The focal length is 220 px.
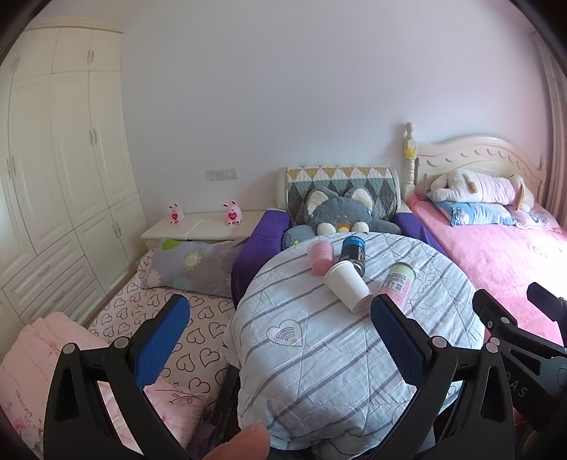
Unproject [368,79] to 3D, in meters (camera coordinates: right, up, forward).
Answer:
(0.570, 0.975, 1.042)

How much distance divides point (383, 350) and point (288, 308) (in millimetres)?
207

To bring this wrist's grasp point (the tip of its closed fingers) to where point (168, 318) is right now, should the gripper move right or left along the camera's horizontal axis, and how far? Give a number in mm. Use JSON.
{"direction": "left", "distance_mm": 50}

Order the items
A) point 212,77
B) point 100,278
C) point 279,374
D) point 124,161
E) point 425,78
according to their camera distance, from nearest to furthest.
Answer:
point 279,374 < point 425,78 < point 212,77 < point 100,278 < point 124,161

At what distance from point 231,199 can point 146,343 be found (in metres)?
1.625

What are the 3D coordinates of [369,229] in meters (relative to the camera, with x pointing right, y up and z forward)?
(0.481, 0.020, 1.081)

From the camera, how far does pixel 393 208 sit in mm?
1159

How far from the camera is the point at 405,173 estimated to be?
1.240 metres

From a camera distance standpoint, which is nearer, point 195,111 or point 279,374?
point 279,374

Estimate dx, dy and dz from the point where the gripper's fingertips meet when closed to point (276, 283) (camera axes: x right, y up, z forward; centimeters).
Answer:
(-0.4, -8.4, 37.1)

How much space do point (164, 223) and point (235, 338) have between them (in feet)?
5.011

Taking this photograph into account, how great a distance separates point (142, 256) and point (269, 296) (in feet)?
6.303

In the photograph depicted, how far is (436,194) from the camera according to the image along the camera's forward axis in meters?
1.075

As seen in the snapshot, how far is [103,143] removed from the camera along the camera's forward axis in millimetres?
1302

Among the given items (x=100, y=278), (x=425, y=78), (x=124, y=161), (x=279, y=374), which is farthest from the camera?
(x=124, y=161)

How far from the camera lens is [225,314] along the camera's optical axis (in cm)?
97.1

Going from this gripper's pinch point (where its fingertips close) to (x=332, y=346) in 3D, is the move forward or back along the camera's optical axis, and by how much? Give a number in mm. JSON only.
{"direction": "forward", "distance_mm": 201}

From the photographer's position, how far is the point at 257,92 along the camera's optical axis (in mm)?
1235

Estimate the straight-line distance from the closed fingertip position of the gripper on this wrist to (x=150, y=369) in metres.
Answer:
0.087

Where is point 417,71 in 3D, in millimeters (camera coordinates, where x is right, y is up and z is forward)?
(918, 1064, 909)

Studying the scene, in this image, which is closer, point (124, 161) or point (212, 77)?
point (212, 77)

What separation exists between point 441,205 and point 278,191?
3.378 feet

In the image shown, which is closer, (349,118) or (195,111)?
(349,118)

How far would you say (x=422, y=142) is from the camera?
1.139 m

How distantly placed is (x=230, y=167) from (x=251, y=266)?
3.063 ft

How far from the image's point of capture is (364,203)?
1.128 metres

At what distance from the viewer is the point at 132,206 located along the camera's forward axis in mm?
1718
